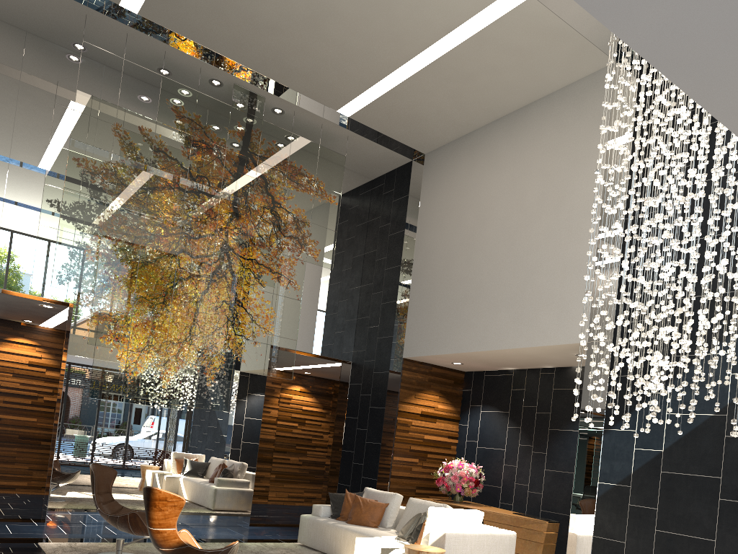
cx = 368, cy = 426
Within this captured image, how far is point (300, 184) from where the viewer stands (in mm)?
8741

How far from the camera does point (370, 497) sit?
8.09m

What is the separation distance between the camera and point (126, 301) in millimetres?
7441

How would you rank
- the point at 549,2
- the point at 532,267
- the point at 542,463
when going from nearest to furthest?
the point at 549,2, the point at 532,267, the point at 542,463

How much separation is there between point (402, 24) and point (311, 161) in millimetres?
2531

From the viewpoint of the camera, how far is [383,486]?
30.8ft

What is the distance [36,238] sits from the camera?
7.67 m

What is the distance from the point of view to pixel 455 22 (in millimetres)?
6542

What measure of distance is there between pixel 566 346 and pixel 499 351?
101 centimetres

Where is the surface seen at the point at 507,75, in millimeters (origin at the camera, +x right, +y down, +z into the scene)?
(1629, -4139, 7334)

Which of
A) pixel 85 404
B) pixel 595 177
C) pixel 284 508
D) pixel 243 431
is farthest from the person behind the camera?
pixel 284 508

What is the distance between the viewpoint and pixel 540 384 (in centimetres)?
885

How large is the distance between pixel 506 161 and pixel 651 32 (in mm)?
6538

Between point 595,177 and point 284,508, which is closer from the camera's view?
point 595,177

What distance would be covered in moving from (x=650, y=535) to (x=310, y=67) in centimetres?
663

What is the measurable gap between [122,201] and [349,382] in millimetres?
4482

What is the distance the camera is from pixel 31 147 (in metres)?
7.61

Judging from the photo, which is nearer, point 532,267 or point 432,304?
point 532,267

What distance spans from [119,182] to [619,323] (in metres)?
5.93

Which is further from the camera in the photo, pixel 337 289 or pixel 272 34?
pixel 337 289

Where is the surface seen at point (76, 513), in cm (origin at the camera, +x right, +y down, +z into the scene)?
(-379, 112, 806)

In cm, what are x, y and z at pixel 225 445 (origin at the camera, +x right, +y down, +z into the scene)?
(-212, 28, 922)

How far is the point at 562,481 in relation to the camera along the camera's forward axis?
836 cm
